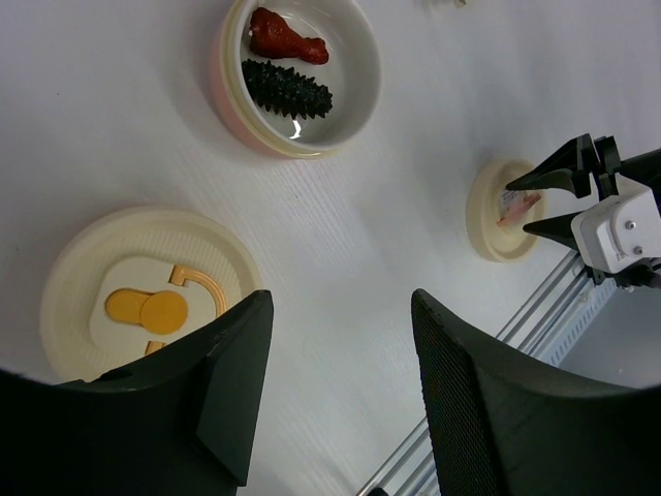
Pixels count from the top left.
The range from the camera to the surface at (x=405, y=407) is 418 millimeters.
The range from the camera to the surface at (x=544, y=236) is 408 millimeters.
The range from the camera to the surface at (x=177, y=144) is 272 millimeters.
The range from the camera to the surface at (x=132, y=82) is 253 millimeters.
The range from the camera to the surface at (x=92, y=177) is 248 millimeters.
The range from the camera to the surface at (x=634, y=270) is 286 millimeters.
